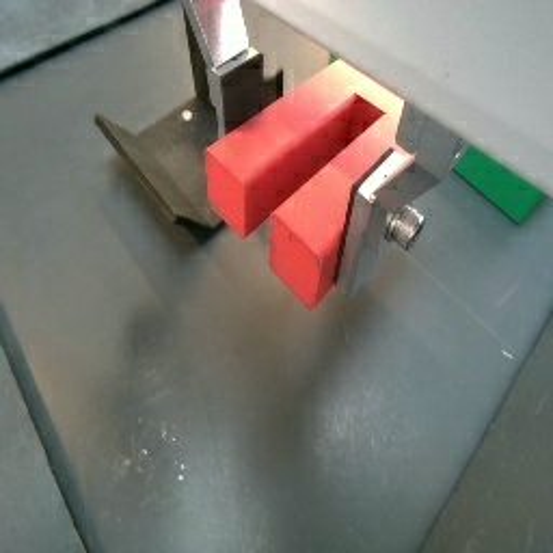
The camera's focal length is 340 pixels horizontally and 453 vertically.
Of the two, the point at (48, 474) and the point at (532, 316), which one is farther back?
the point at (532, 316)

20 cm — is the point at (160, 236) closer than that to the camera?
no

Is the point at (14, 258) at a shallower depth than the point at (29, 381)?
no

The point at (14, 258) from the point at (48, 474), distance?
approx. 14.6 cm

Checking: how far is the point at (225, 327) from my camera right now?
approx. 23.6 cm

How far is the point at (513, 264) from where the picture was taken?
approx. 25.8 cm

